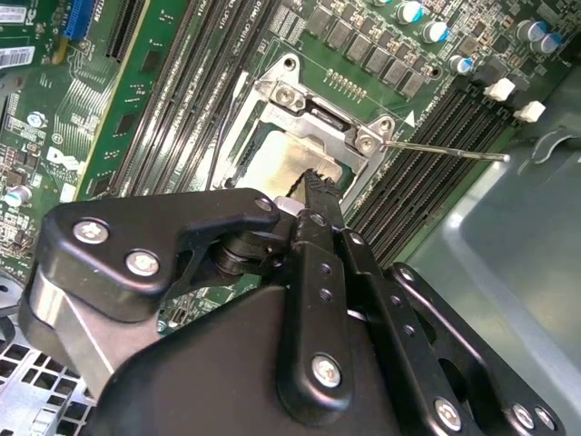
Depth comparison of pixel (x=183, y=347) and the cover located at (x=313, y=113): the farther is the cover located at (x=313, y=113).
Relative to the camera, the thin lever located at (x=445, y=150) sits at a depth of 0.19 m.
Measured from the camera, the pale cpu located at (x=283, y=165) is 0.18 m away.
